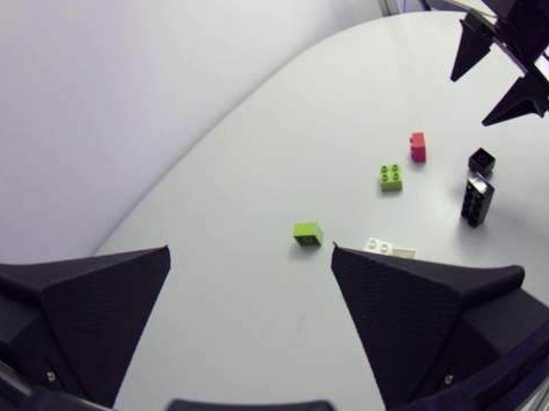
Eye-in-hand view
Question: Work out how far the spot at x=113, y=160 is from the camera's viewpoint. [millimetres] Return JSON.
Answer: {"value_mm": 568}

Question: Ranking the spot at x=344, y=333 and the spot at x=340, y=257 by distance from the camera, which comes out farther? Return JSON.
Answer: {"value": "spot at x=344, y=333"}

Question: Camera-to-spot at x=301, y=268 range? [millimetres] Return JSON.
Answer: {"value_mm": 333}

